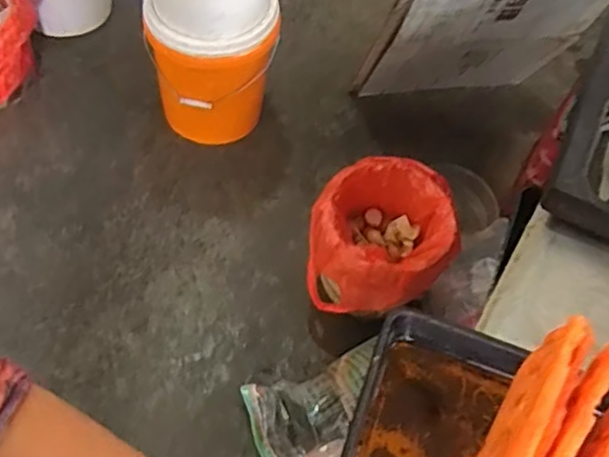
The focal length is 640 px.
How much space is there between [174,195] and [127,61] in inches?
21.34

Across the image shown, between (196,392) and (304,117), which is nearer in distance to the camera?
(196,392)

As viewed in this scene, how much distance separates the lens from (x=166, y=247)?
4.979 ft

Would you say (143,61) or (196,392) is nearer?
(196,392)

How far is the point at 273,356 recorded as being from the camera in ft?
4.571

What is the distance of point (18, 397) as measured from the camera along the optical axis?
13.45 inches

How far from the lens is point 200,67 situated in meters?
1.427

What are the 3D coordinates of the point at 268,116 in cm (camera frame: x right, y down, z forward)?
(-10.1, -31.4, 176.4)

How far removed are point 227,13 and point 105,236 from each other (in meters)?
0.598

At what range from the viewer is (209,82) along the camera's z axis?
4.797 ft

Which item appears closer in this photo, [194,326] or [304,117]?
[194,326]

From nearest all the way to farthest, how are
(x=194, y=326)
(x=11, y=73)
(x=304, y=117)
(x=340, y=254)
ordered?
1. (x=340, y=254)
2. (x=194, y=326)
3. (x=11, y=73)
4. (x=304, y=117)

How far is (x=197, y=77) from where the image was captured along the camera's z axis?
1454 millimetres

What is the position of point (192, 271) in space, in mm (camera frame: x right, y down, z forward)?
(-260, 98, 1493)

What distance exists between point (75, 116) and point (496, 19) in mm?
1120

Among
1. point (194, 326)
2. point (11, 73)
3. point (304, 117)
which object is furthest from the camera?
point (304, 117)

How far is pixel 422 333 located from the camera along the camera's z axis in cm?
64.5

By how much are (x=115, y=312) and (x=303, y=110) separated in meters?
0.768

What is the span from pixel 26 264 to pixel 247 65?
67.7cm

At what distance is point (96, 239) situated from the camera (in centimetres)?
149.9

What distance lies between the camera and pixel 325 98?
1.871 m

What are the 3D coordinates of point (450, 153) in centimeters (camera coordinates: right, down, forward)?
(38.5, -20.1, 168.1)

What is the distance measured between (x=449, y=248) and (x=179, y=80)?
0.725 m
